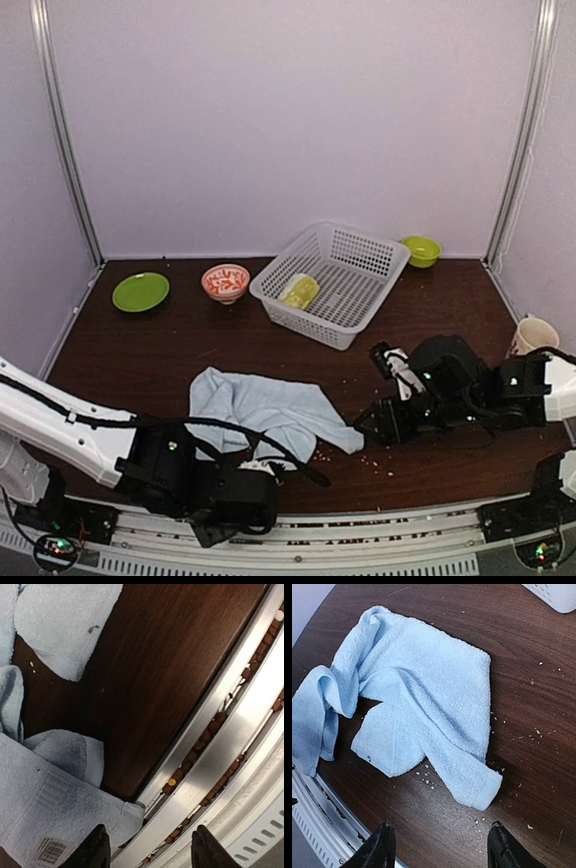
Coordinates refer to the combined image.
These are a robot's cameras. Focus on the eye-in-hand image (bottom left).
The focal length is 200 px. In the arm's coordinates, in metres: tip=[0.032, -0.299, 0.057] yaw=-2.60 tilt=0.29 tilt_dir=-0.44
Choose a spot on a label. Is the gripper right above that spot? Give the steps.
Label: pixel (49, 849)
Spot straight below the gripper: (161, 792)
Offset right in the image: about -0.067 m
Offset up in the image: about -0.026 m
Image right, in the arm's axes = (cos(yaw), sin(yaw)) = (cos(-2.60), sin(-2.60)) = (-0.857, -0.516)
Image up, in the arm's axes = (-sin(yaw), cos(yaw)) = (0.516, -0.857)
Move = offset right * image right + offset up * image up = -0.067 * (-0.857, -0.516) + (-0.026) * (0.516, -0.857) = (0.044, 0.057) m
Goal = tip + move = (0.032, -0.299) + (0.044, 0.057) = (0.076, -0.242) m
Distance to move = sqrt(0.044^2 + 0.057^2) = 0.072 m
Lined up (within 0.02 m)? 0.072 >= 0.02, so no
